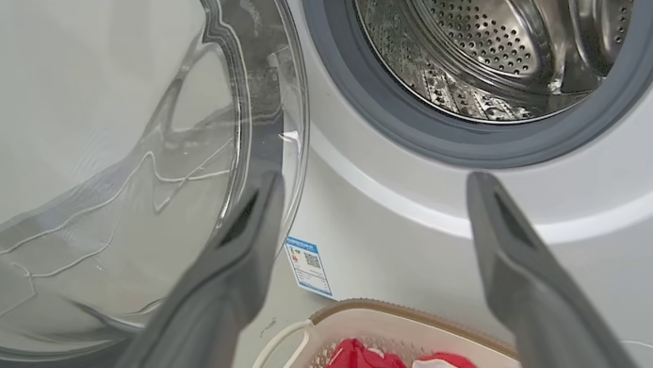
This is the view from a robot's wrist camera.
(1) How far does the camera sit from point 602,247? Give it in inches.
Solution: Looks like 16.6 inches.
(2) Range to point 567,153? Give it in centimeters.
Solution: It's about 41.4 centimeters away.
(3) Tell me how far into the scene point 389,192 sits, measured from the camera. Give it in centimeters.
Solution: Depth: 56.8 centimeters.
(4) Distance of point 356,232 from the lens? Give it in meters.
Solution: I'd say 0.630 meters.
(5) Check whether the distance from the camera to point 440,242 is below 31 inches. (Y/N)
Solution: Y
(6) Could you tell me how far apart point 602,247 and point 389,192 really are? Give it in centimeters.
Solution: About 23.9 centimeters, straight-line.
